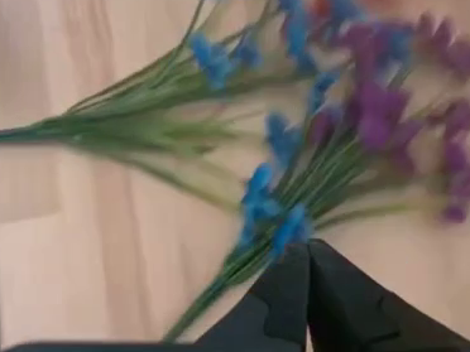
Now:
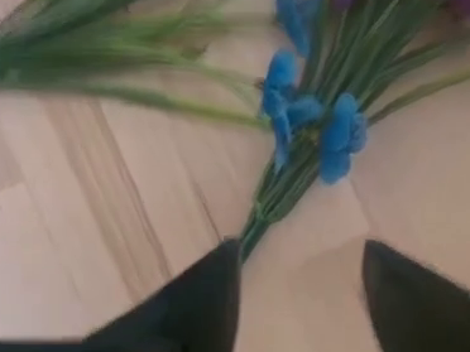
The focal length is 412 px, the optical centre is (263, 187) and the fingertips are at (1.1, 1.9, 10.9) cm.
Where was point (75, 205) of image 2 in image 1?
[91, 239]
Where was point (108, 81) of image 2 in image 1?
[138, 157]
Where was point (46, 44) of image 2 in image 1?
[103, 123]
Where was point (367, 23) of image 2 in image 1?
[324, 158]
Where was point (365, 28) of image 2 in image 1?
[323, 161]
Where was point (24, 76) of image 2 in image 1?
[84, 141]
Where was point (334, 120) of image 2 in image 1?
[286, 221]
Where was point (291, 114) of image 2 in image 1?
[256, 210]
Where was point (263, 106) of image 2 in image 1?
[244, 199]
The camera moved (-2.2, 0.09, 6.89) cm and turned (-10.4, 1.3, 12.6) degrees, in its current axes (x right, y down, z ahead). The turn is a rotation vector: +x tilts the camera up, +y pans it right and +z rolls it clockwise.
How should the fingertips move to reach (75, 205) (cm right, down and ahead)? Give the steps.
Same point in image 1: (91, 239)
Lens distortion: small
Without the rotation = (91, 239) rotated by (10.4, -1.3, -12.6) degrees = (90, 202)
Disparity in x = 90 - 75 = 15 px
Pixels from centre = 90 - 263 = -173 px
Depth = (focal length * move right - pixels from centre * move ahead) / disparity = (412 * (-2.2) - (-173) * 6.89) / 15 = (-906.4 - (-1191.97)) / 15 = 285.57 / 15 = 19.0 cm
Right of the camera = (x - centre x) * depth / focal length = (75 - 263) * 19.0 / 412 = -8.7 cm
Down from the camera = (y - centre y) * depth / focal length = (205 - 187) * 19.0 / 412 = 0.8 cm
Offset = (right, down, depth) - fingertips = (-8.7, 0.8, 19.0) - (1.1, 1.9, 10.9) = (-9.8, -1.1, 8.1) cm
Between the fingers? no
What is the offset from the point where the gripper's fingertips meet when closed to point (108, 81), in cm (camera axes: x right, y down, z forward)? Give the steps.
Same point in image 1: (138, 157)
Lens distortion: small
Without the rotation = (138, 157) rotated by (10.4, -1.3, -12.6) degrees = (113, 110)
Disparity in y = 110 - 81 = 29 px
Pixels from centre = 110 - 187 = -77 px
Depth = (focal length * move down - pixels from centre * move ahead) / disparity = (412 * 0.09 - (-77) * 6.89) / 29 = (37.08 - (-530.53)) / 29 = 567.61 / 29 = 19.6 cm
Right of the camera = (x - centre x) * depth / focal length = (108 - 263) * 19.6 / 412 = -7.4 cm
Down from the camera = (y - centre y) * depth / focal length = (81 - 187) * 19.6 / 412 = -5.0 cm
Offset = (right, down, depth) - fingertips = (-7.4, -5.0, 19.6) - (1.1, 1.9, 10.9) = (-8.5, -6.9, 8.7) cm
Between the fingers? no
